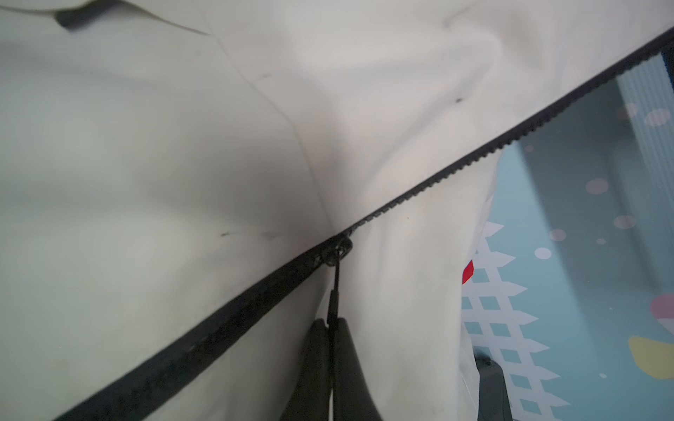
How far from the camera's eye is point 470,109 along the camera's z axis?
89 mm

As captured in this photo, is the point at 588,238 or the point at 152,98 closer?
the point at 152,98

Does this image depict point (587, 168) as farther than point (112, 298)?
Yes

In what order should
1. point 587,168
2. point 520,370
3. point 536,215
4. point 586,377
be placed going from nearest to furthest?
1. point 587,168
2. point 536,215
3. point 586,377
4. point 520,370

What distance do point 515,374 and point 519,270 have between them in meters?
0.24

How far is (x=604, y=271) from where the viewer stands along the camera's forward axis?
36.8 cm

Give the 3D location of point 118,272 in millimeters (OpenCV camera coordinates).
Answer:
(-58, 18, 64)

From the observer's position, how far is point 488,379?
17.49 inches

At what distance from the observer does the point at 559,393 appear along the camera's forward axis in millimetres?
469

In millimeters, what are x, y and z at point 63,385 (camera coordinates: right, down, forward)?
(-67, 42, 59)

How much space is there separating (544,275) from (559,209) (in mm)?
118

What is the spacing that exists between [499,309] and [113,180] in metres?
0.61

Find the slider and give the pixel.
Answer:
(334, 251)

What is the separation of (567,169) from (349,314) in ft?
1.42

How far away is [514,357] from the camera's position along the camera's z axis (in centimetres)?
49.6

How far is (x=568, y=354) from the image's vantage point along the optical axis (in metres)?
0.44

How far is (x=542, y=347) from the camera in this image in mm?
458

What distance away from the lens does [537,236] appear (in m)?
0.40
